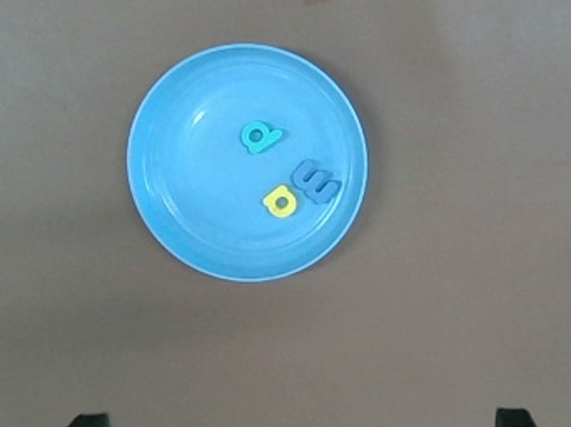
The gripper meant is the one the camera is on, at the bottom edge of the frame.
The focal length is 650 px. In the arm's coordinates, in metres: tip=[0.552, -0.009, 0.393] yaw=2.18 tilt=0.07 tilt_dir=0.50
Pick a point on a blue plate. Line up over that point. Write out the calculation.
Blue plate: pixel (244, 120)
Going straight down, the gripper lands at: (339, 179)
Error right in the image: about -0.079 m
Error up in the image: about 0.051 m
Image right, in the arm's axes = (cos(yaw), sin(yaw)) = (cos(2.18), sin(2.18)) = (-0.572, 0.820)
Image up, in the arm's axes = (-sin(yaw), cos(yaw)) = (-0.820, -0.572)
Move = error right * image right + error up * image up = -0.079 * (-0.572, 0.820) + 0.051 * (-0.820, -0.572) = (0.003, -0.094) m
New position = tip + move = (0.552, -0.009) + (0.003, -0.094) = (0.555, -0.103) m
Length of the move = sqrt(0.003^2 + (-0.094)^2) = 0.094 m
Lined up already (within 0.02 m)? 0.094 >= 0.02, so no
